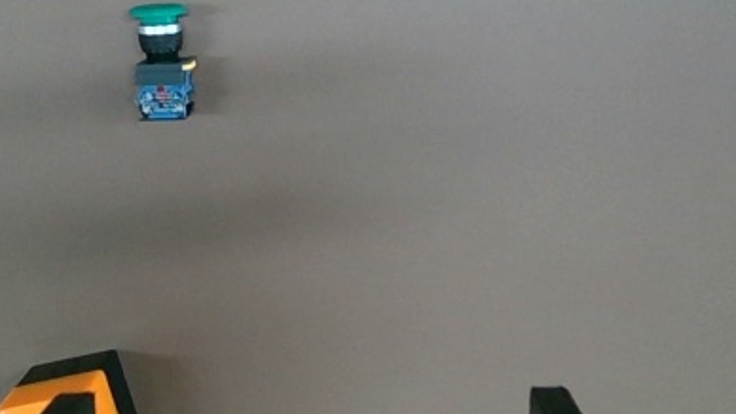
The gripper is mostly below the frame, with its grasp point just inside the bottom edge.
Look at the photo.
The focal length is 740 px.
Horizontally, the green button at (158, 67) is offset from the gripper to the left.
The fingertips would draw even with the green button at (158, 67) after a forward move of 13.8 inches.
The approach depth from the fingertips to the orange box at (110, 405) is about 14.2 inches.
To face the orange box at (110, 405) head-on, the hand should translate 6.8 inches to the left and 7.3 inches down.
